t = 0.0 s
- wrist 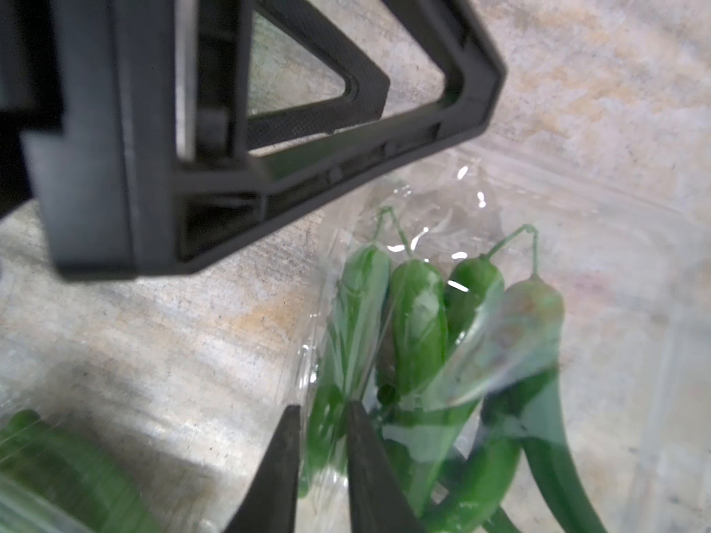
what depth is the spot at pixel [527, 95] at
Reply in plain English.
Its depth is about 0.179 m.
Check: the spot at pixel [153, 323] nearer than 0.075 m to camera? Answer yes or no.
no
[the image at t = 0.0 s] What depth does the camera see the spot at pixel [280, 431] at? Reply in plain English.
It's about 0.080 m away.
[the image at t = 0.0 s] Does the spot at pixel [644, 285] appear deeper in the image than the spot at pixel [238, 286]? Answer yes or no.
yes
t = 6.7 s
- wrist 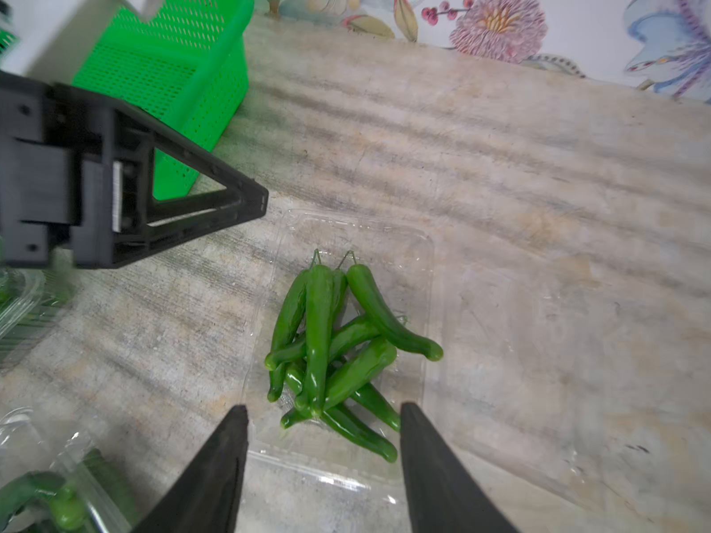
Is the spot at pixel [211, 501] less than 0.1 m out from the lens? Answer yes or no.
yes
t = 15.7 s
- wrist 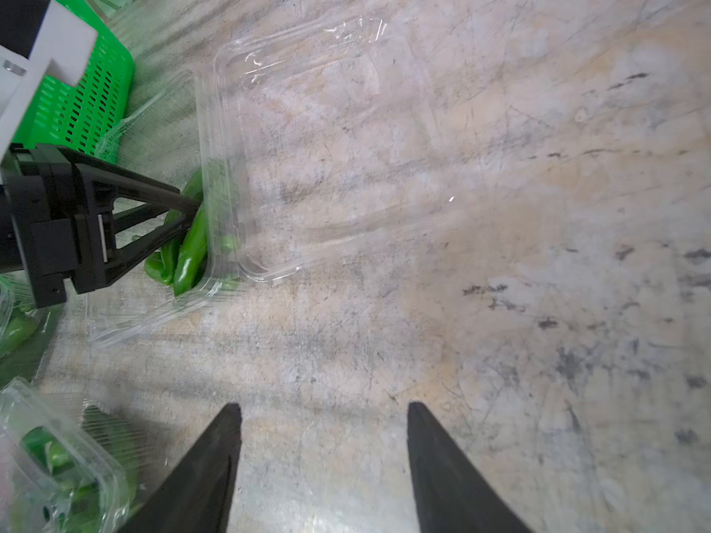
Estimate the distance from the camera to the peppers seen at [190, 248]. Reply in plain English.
Roughly 0.206 m.
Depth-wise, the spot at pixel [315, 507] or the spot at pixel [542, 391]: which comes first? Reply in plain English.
The spot at pixel [542, 391] sits closer.
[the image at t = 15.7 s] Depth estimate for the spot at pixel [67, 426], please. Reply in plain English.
The spot at pixel [67, 426] sits about 0.187 m away.
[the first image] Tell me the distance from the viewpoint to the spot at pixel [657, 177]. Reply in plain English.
0.197 m or so.
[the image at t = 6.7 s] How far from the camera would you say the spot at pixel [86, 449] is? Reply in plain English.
The depth is 0.235 m.
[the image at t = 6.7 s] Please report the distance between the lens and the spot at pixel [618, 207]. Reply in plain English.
About 0.310 m from the camera.
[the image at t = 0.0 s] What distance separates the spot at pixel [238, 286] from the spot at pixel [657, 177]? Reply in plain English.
Estimated: 0.250 m.
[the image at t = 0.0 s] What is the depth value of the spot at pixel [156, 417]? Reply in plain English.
I'd say 0.139 m.
